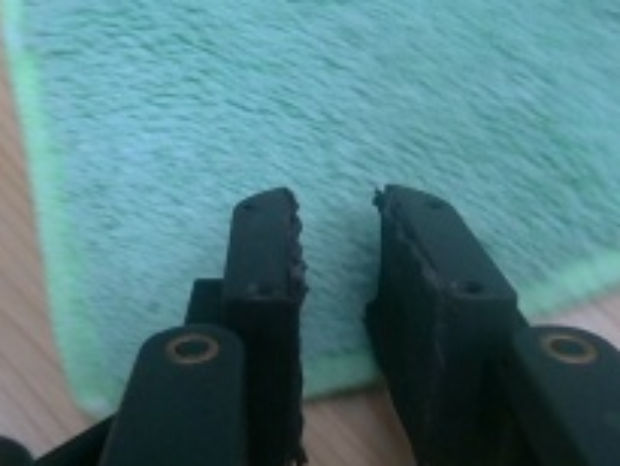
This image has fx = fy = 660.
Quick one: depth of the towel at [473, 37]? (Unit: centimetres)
approximately 13.0 cm

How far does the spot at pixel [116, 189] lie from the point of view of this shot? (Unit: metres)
approximately 0.122 m

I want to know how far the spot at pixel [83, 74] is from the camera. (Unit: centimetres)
approximately 13.1 cm

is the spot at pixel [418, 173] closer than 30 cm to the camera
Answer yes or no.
yes

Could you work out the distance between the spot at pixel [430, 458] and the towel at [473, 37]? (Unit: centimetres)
approximately 8.6 cm

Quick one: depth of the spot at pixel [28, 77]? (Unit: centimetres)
approximately 13.2 cm

